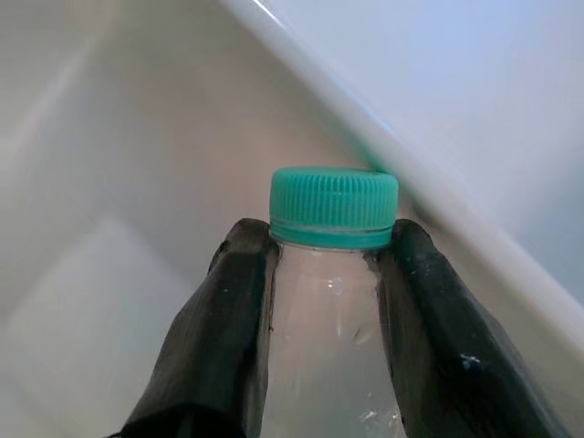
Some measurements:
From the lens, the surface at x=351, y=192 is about 7.7 cm away.
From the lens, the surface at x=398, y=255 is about 7.8 cm away.
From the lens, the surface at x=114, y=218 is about 15.8 cm away.
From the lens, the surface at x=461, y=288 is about 6.6 cm away.
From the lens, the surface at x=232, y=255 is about 7.3 cm away.
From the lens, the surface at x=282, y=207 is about 8.3 cm away.
